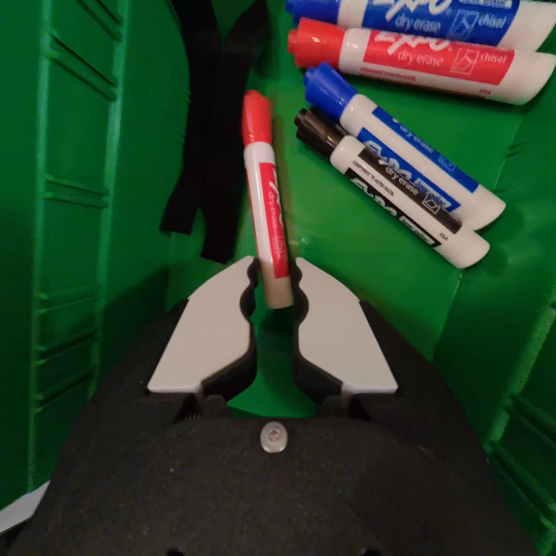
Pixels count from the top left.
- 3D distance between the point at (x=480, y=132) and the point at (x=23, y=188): 0.207 metres
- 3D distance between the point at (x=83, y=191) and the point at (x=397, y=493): 0.142 metres
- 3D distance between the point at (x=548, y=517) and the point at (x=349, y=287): 0.112 metres
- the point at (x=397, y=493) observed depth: 0.043 metres
